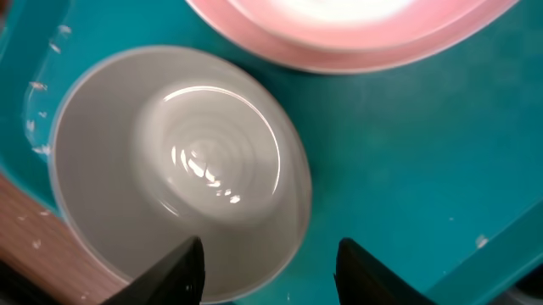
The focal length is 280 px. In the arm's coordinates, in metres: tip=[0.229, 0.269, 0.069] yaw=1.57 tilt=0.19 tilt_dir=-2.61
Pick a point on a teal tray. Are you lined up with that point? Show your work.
Teal tray: at (421, 134)
Where the gripper would land: (279, 187)
Gap right in the image ≈ 0.074 m
Gap up in the image ≈ 0.030 m
Image right, in the arm's axes = (cos(yaw), sin(yaw)) = (cos(1.57), sin(1.57)) = (0.001, 1.000)
Image up, in the arm's axes = (-sin(yaw), cos(yaw)) = (-1.000, 0.001)
Move = gap right × image right + gap up × image up = 0.074 × (0.001, 1.000) + 0.030 × (-1.000, 0.001) = (-0.030, 0.074) m
Target = tip + move = (0.229, 0.269) + (-0.030, 0.074) = (0.199, 0.343) m
Length of the move = √((-0.030)² + 0.074²) = 0.080 m
Lined up (within 0.02 m)? 0.080 ≥ 0.02, so no
